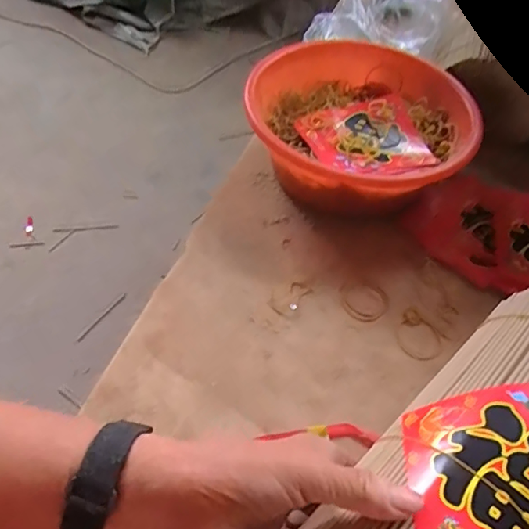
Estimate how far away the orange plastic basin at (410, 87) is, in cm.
58.9
